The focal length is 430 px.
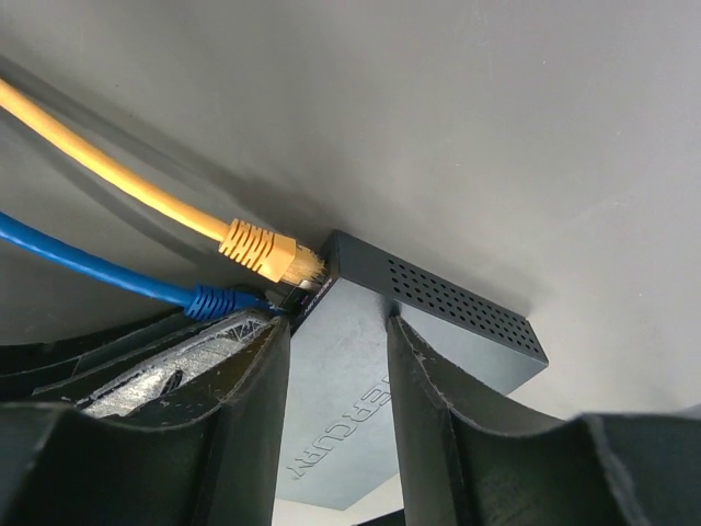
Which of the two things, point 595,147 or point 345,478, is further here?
point 345,478

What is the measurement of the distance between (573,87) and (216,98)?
0.376 feet

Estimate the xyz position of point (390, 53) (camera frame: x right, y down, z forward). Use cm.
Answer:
(1.3, -6.2, 12.4)

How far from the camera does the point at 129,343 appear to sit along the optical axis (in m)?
0.155

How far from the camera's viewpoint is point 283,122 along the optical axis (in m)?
0.134

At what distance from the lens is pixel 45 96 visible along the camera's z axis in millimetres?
123

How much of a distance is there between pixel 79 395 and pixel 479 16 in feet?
0.557

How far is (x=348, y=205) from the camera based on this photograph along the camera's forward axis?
0.507 ft

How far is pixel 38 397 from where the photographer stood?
0.133m

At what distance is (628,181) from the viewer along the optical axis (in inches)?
6.25

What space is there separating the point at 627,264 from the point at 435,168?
0.354 feet

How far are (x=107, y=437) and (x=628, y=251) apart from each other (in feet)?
0.674

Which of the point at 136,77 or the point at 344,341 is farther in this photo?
the point at 344,341

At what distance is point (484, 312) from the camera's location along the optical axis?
175 mm

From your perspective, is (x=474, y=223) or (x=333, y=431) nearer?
(x=474, y=223)

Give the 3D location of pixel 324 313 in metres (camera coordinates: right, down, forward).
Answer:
(-0.008, 0.018, 0.148)

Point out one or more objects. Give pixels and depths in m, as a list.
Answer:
- yellow plug (264,250): 0.140 m
- blue plug (225,299): 0.156 m

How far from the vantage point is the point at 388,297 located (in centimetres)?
14.6
